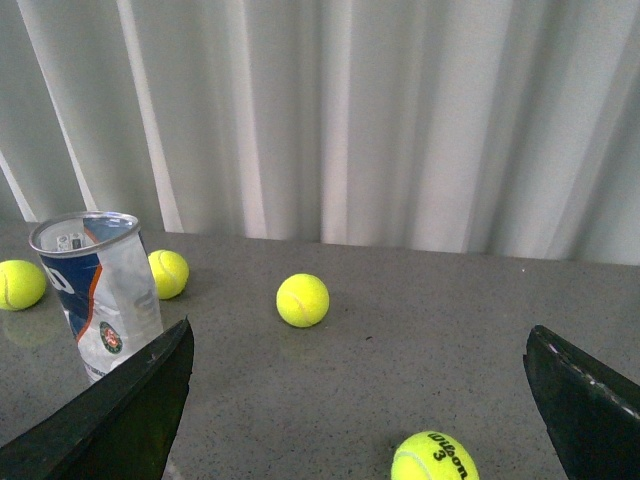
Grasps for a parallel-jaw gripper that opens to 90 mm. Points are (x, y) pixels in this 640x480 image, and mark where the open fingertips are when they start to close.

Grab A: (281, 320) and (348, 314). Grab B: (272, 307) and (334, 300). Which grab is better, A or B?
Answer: B

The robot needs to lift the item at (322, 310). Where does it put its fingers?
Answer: [[272, 310], [333, 296]]

